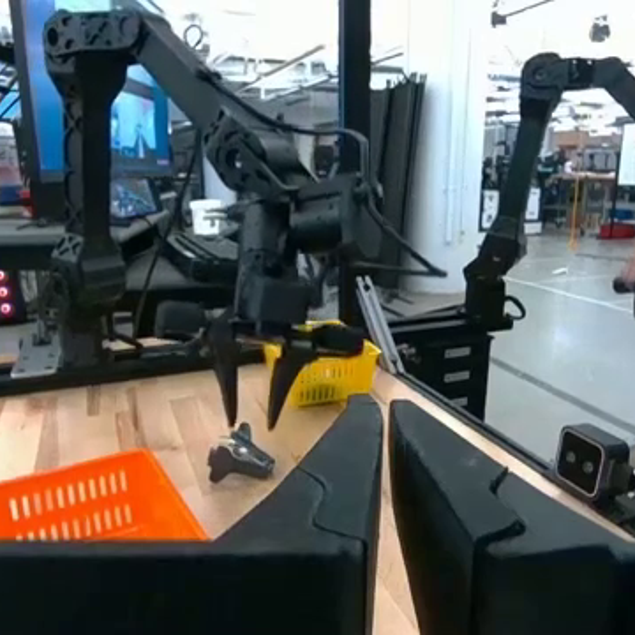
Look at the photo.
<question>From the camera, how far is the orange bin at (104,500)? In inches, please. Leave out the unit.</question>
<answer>15.6</answer>
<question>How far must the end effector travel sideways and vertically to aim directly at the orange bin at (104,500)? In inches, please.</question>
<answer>left by 6.6, down by 7.7</answer>
